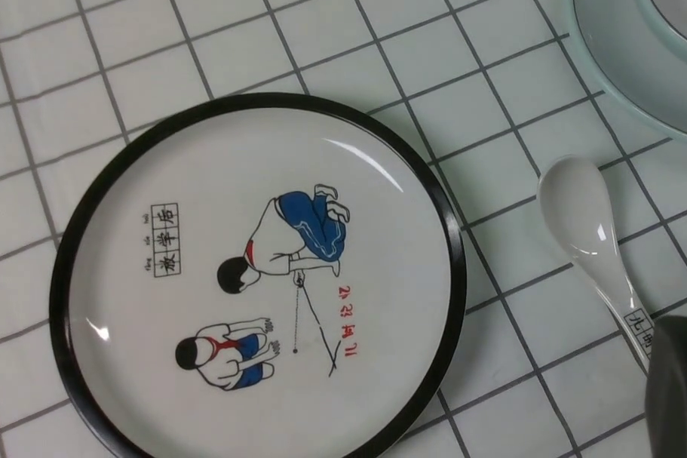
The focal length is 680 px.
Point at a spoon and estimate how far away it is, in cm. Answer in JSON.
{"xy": [572, 191], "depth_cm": 34.4}
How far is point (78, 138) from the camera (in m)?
0.354
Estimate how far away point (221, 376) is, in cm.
31.6
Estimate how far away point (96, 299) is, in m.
0.319
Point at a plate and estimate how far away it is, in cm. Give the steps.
Pixel: (261, 279)
Endpoints: (53, 275), (464, 275)
Size in pixels = 464 − 53 = 411 px
True size ≈ 18.8 cm
Depth = focal length × true size / size in pixels = 680 × 18.8 / 411 = 31.1 cm
